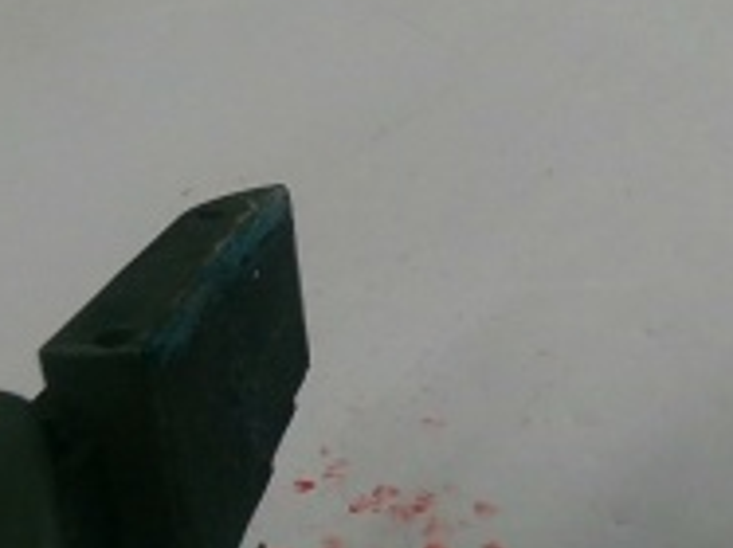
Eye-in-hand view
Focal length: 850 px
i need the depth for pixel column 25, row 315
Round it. 23 centimeters
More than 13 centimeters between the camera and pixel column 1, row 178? Yes
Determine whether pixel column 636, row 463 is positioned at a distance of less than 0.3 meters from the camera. Yes
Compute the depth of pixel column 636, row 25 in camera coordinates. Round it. 22 centimeters
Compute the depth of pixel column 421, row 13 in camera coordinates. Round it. 26 centimeters
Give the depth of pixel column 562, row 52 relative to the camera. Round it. 23 centimeters
